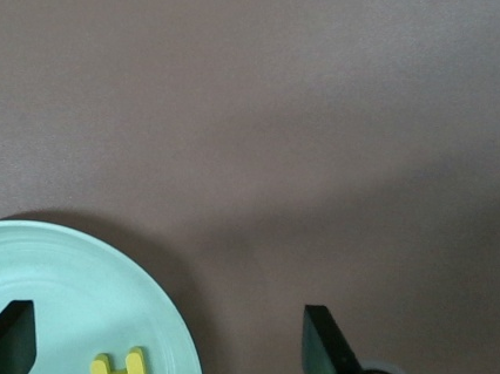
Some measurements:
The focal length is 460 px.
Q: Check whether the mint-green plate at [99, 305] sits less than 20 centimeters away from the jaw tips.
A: Yep
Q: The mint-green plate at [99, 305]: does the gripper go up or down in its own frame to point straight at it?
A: Down
